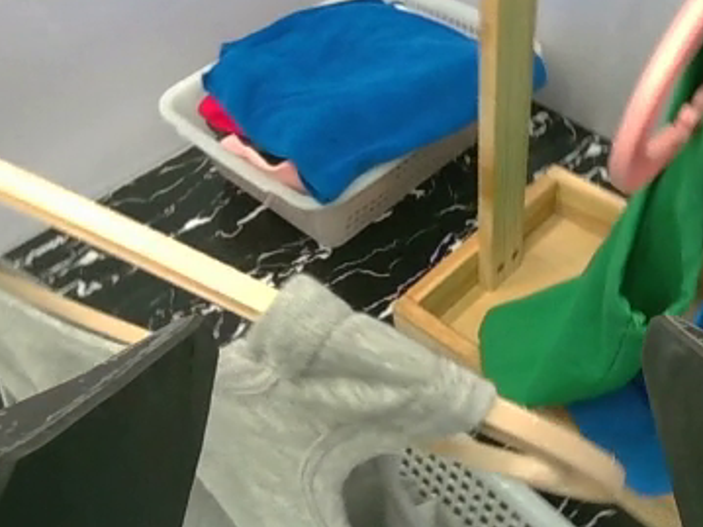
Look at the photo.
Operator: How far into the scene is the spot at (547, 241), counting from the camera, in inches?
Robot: 29.3 in
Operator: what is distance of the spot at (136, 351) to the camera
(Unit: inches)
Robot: 4.9 in
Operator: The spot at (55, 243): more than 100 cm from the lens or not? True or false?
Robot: False
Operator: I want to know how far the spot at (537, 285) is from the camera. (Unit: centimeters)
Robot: 70.9 cm
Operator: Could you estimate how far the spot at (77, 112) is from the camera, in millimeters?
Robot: 871 mm
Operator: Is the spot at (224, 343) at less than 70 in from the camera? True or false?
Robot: True
